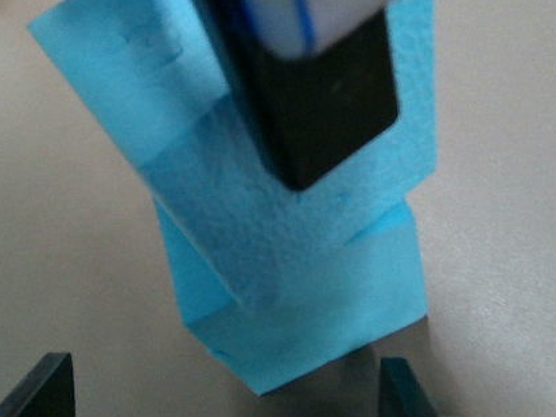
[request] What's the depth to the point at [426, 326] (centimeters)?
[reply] 17.2 cm.
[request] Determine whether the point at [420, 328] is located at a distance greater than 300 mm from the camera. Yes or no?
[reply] No.
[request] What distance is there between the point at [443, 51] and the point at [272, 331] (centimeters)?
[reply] 16.2 cm.
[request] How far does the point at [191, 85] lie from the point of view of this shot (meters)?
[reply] 0.087 m.
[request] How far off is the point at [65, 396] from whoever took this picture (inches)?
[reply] 5.7 in.
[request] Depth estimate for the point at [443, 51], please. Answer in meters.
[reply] 0.239 m.
